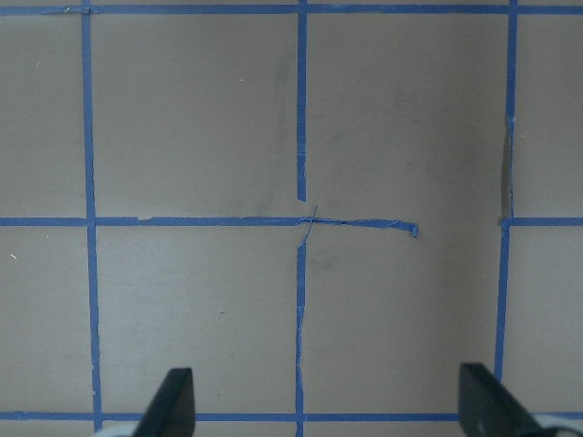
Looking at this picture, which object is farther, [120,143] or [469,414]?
[120,143]

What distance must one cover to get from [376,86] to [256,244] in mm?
225

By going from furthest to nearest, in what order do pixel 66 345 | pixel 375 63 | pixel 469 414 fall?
pixel 66 345 → pixel 375 63 → pixel 469 414

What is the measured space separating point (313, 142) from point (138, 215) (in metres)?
0.218

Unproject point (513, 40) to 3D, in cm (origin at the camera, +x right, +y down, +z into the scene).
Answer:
(24.8, -19.8, 48.5)

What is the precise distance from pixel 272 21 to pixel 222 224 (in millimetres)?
235

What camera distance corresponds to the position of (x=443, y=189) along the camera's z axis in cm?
50.0

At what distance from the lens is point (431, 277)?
0.510 metres

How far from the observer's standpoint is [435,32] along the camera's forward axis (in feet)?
1.586

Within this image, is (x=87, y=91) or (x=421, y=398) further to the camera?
(x=421, y=398)

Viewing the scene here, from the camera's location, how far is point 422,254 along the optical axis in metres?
0.508

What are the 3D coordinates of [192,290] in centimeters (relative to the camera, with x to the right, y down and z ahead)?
(-11.6, 8.4, 51.2)

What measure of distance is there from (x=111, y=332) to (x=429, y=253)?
387 millimetres

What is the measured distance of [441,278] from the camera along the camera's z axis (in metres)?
0.510

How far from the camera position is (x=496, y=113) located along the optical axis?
492 millimetres

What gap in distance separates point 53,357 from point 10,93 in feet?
1.025

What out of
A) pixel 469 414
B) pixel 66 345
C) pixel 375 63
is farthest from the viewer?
pixel 66 345

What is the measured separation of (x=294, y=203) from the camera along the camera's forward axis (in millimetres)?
502

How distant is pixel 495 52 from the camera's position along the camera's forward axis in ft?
1.593

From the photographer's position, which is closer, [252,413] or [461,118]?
[461,118]

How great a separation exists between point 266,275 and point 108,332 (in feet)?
0.658

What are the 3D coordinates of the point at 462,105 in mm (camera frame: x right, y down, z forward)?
(193, -128, 491)

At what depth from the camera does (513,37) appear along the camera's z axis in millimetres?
484
